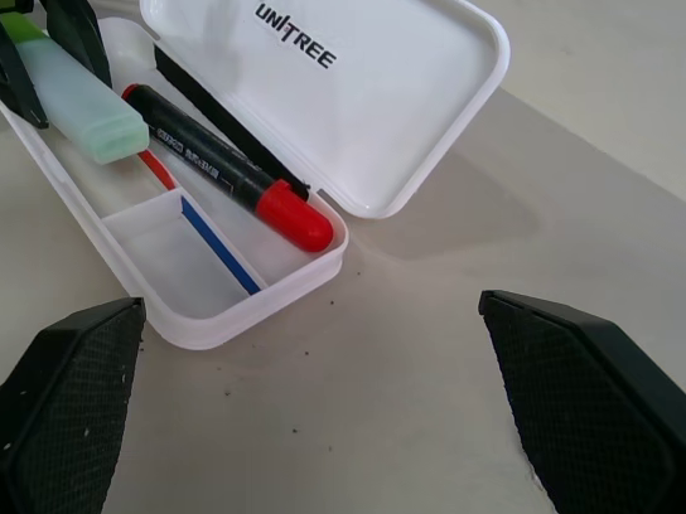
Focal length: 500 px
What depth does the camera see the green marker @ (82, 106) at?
Around 0.203 m
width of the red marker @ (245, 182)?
Around 0.016 m
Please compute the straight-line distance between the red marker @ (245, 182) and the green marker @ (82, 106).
Around 0.073 m
